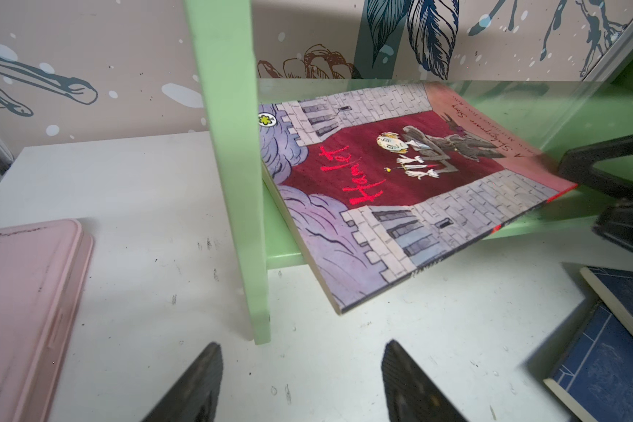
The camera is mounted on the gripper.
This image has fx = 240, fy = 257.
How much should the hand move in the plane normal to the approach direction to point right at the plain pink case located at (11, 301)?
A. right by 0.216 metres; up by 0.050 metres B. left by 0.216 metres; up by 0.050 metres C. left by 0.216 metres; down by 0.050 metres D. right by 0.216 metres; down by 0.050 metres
C
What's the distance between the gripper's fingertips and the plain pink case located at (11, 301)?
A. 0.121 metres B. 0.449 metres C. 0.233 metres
C
